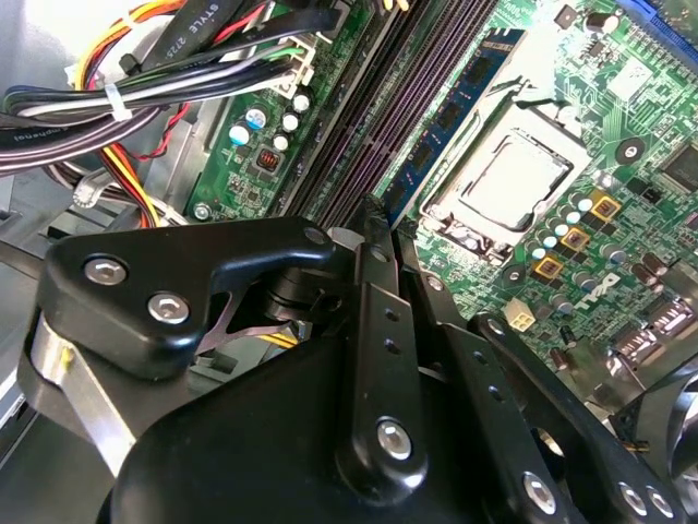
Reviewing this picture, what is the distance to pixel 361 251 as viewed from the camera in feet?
0.40

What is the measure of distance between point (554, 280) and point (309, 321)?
0.16 m

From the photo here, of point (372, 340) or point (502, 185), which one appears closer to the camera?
point (372, 340)

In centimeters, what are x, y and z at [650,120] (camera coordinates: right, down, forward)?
(12.5, -5.7, 17.6)

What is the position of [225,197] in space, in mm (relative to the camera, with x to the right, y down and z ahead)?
(-54, -28, 193)

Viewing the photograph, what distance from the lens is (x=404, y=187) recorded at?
164mm

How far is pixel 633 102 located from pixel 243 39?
0.507ft

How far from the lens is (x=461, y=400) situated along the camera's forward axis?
0.269 feet

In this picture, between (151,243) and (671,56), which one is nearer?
(151,243)

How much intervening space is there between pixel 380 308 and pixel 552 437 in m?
0.05

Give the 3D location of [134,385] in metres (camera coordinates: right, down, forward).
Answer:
(-0.033, 0.019, 0.066)

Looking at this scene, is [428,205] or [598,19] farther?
[428,205]

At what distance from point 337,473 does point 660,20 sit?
0.18m

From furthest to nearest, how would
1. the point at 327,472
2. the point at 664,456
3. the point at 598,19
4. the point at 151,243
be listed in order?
the point at 664,456 → the point at 598,19 → the point at 151,243 → the point at 327,472

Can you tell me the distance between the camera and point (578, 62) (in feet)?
0.54

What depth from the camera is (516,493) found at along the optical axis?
0.205 ft

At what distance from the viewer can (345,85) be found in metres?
0.16

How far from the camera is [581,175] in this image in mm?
187

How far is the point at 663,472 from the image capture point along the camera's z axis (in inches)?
6.95

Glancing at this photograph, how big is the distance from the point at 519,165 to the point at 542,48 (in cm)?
4.4

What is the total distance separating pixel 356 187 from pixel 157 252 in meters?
0.12

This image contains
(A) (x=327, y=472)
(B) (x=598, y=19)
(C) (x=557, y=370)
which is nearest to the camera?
(A) (x=327, y=472)

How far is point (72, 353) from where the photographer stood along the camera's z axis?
0.07 meters
